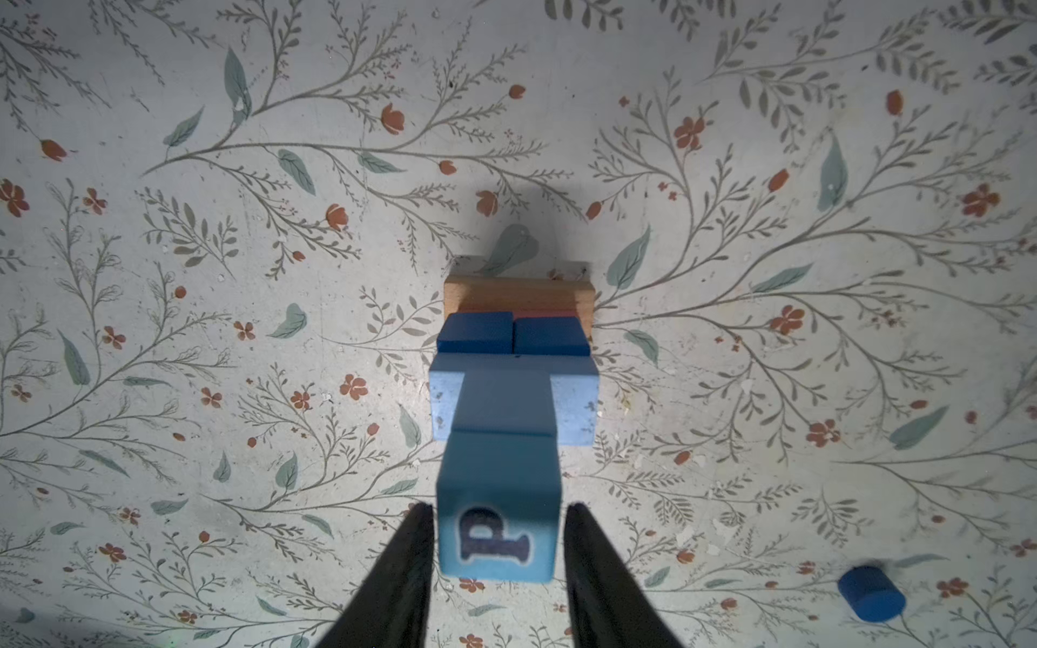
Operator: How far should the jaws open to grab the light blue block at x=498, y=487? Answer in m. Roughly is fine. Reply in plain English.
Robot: I'd say 0.03 m.
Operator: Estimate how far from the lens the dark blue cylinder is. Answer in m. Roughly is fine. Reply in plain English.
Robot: It's roughly 0.24 m from the lens.
